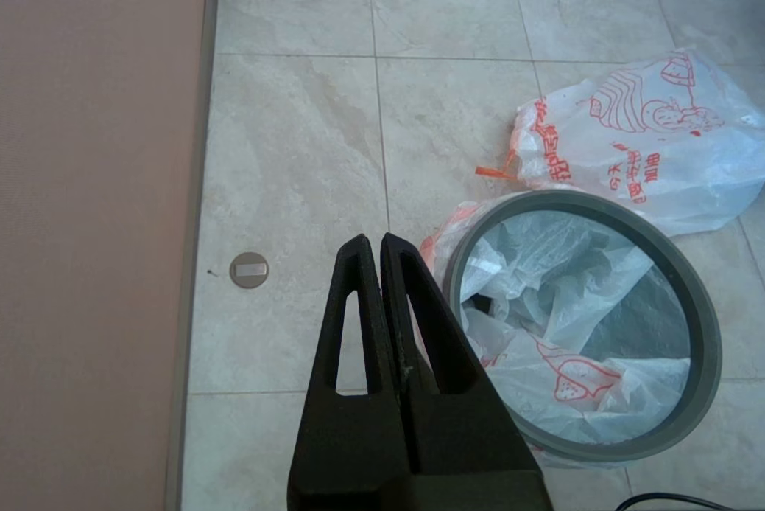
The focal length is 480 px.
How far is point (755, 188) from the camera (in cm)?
77.1
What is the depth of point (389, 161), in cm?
81.8
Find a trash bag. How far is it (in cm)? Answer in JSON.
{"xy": [652, 137], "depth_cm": 75.8}
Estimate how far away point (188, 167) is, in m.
0.714
